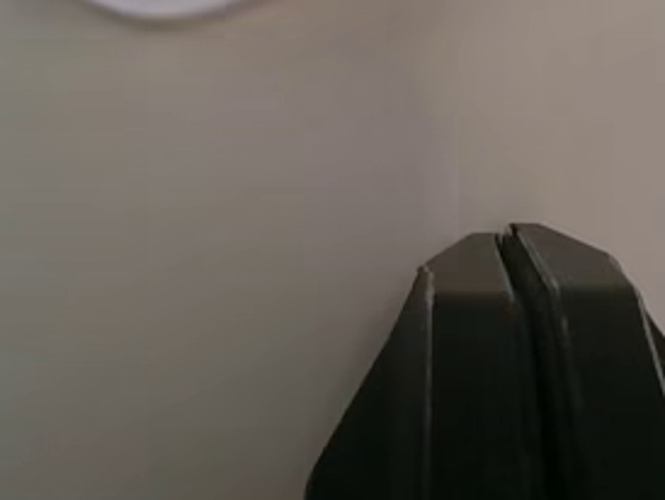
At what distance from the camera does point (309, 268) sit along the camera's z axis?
0.329 feet

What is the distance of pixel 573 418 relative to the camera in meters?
0.062

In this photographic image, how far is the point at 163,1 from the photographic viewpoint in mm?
107

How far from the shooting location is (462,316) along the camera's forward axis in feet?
0.233

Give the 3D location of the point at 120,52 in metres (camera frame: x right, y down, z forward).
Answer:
(-0.023, -0.022, 0.108)

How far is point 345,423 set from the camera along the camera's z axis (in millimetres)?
68

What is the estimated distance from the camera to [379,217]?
102mm

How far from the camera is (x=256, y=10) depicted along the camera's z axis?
0.355ft

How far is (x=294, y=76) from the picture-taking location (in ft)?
0.349

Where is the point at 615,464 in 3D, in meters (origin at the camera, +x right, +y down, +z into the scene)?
(0.018, 0.014, 0.059)

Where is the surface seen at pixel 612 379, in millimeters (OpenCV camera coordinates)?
(19, 9, 64)

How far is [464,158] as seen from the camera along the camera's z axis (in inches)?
4.05
